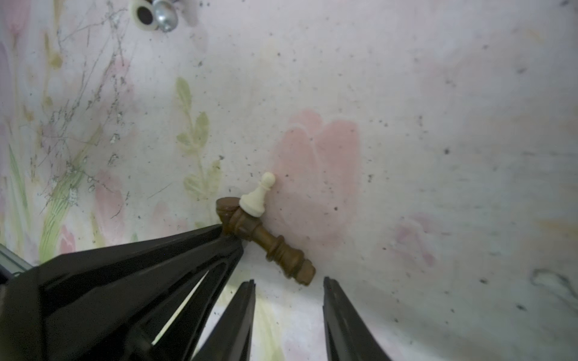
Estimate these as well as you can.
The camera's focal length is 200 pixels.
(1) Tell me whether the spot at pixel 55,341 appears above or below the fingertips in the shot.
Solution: Below
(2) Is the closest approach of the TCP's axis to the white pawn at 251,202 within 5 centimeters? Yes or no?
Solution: Yes
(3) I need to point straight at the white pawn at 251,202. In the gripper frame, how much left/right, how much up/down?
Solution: Left by 0.8 inches, up by 0.9 inches
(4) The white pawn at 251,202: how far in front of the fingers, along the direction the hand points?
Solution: 1.4 inches
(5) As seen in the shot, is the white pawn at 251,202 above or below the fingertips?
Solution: Above
